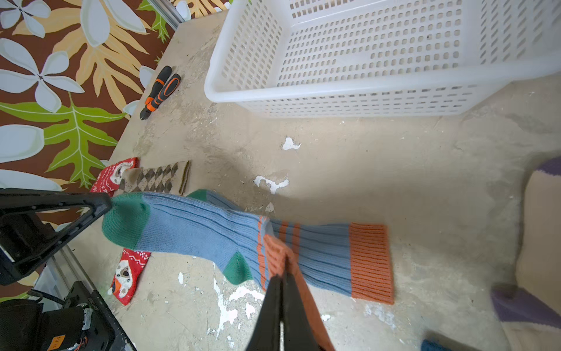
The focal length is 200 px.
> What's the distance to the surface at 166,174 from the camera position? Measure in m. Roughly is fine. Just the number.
0.42
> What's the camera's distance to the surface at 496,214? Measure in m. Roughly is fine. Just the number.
0.19
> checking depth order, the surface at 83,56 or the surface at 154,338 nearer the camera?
surface at 154,338
